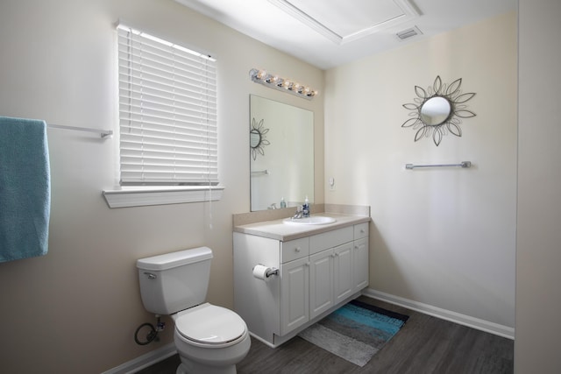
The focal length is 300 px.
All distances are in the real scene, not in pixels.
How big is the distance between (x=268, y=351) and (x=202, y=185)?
4.20ft

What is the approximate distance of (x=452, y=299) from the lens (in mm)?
2514

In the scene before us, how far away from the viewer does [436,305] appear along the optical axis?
2611mm

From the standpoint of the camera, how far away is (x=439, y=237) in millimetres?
2572

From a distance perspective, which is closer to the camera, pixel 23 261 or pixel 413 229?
pixel 23 261

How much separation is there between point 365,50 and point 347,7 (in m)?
0.73

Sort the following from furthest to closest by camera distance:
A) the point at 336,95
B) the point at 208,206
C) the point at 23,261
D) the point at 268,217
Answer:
the point at 336,95, the point at 268,217, the point at 208,206, the point at 23,261

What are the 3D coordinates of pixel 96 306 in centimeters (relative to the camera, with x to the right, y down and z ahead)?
(-106, 69, 173)

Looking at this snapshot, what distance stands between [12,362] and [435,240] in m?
2.92

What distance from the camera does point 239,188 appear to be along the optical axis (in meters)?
2.46

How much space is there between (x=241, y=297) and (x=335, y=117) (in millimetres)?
2055

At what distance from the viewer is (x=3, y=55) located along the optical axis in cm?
143

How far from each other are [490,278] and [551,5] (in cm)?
197

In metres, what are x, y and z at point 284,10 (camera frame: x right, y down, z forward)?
(0.03, -1.26, 2.13)

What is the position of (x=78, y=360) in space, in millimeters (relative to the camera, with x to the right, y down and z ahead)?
(-1130, 971, 1672)

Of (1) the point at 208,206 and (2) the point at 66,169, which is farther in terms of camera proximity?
(1) the point at 208,206

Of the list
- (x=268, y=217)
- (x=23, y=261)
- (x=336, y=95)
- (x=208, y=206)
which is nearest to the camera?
(x=23, y=261)

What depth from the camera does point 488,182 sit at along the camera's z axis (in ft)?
7.59

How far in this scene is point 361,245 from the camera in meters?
2.88

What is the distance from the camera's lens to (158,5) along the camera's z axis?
196 cm

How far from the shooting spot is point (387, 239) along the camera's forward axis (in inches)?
114

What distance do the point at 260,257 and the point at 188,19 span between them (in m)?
1.78

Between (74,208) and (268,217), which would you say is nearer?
(74,208)
